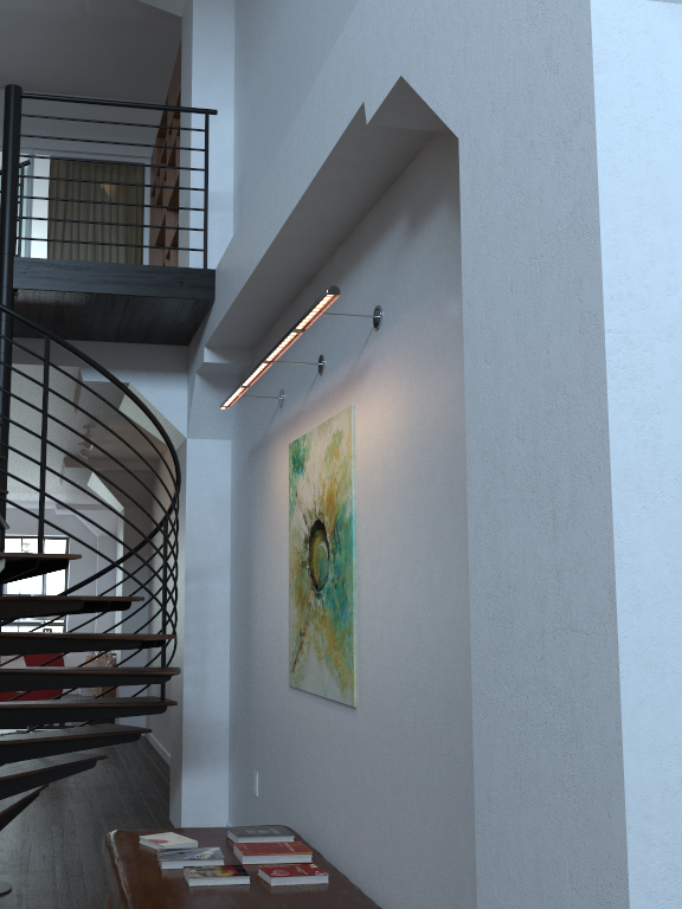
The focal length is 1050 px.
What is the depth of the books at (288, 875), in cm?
387.8
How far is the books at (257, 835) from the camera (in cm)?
451.7
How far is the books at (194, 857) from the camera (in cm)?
410.7
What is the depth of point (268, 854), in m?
4.18
